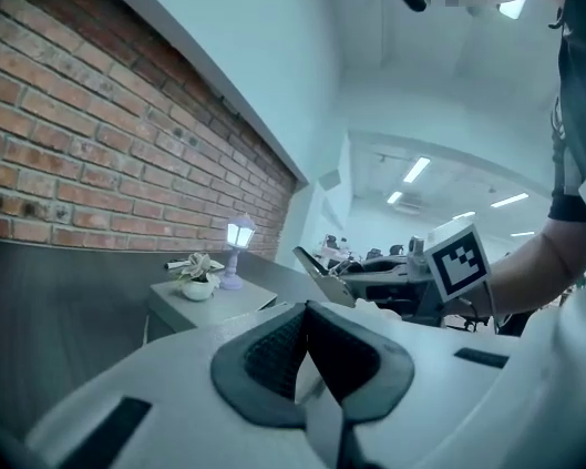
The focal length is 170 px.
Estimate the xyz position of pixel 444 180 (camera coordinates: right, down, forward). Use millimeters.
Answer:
(3756, -1279, 3119)

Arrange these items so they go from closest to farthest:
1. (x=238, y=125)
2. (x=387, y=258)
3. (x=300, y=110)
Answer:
(x=387, y=258)
(x=238, y=125)
(x=300, y=110)

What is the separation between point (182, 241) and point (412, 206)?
5.970 meters

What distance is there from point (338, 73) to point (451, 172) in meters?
3.482

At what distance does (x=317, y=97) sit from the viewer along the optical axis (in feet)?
3.613

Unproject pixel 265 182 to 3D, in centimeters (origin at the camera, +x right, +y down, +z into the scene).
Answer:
(-18.9, -35.1, 108.9)

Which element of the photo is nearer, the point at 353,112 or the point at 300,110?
the point at 300,110

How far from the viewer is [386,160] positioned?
318.9 cm

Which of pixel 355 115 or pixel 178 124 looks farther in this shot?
pixel 355 115

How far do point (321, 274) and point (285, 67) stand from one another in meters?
1.039

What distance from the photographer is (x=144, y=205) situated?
458 millimetres

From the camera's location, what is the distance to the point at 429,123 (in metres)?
1.200

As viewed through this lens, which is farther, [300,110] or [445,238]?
[300,110]

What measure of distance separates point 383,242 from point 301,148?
15.684 feet

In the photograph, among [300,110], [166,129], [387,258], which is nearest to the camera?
[387,258]

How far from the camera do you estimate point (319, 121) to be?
1288 millimetres

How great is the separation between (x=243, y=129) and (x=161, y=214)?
573 mm

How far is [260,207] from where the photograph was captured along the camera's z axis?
44.49 inches

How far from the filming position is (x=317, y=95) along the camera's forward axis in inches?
43.12

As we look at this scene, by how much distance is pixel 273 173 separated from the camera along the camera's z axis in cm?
114.0

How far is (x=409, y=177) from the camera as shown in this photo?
3.295 meters

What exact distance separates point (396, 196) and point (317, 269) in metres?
5.460

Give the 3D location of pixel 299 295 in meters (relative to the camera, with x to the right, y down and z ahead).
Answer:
(0.023, 0.224, 0.598)
